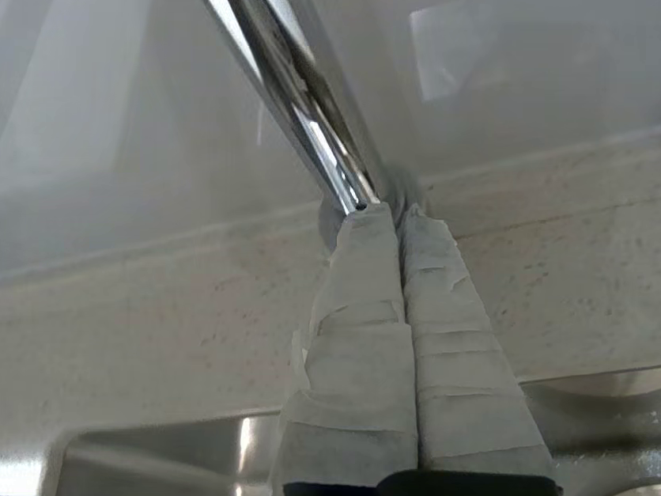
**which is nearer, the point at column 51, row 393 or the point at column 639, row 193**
point at column 639, row 193

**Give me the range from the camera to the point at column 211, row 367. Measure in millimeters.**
299

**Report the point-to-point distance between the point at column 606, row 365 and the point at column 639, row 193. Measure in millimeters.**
89

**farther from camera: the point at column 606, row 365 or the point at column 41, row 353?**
point at column 41, row 353

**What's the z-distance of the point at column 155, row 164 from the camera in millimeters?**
270

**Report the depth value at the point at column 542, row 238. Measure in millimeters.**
263

